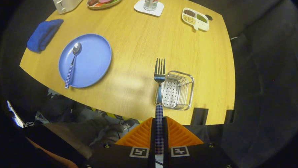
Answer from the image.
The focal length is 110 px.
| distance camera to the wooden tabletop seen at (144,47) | 364 millimeters |
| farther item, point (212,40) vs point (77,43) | Point (212,40) |
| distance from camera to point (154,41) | 371 millimeters |
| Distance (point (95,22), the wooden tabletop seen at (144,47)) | 273 millimeters |
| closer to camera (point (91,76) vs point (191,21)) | Point (91,76) |
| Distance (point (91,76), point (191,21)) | 490 millimeters |
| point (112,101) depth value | 327 millimeters |
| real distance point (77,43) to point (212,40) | 572 millimeters |
